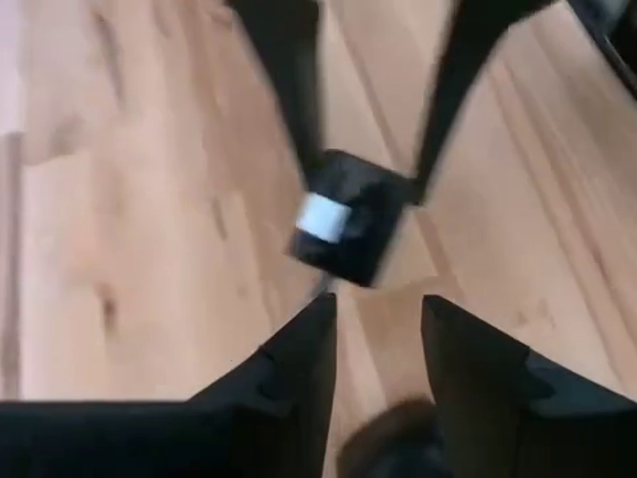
**Question:** From the camera's point of view, is pixel [333, 234] more than 6 centimeters away? (yes/no)
**Answer:** Yes.

**Question:** Need depth of pixel [177, 45] from the camera.
**Answer:** 30.7 centimeters.

**Question:** Kindly provide the distance between pixel [422, 76] and pixel [260, 167].
**Answer:** 11.5 centimeters.

**Question:** I need the actual distance from pixel [333, 234] to pixel [177, 45], not the on-screen one.
**Answer:** 23.8 centimeters.

**Question:** What's the difference between how far pixel [260, 167] is and how far pixel [596, 359] is from the camera?
**Answer:** 6.9 centimeters.

**Question:** Which is farther from the spot the photo was taken from, pixel [523, 254] or pixel [21, 260]?
**Answer:** Pixel [21, 260].

**Question:** Does the gap between the lens and pixel [422, 76] exceed 10 centimeters? (yes/no)
**Answer:** Yes.

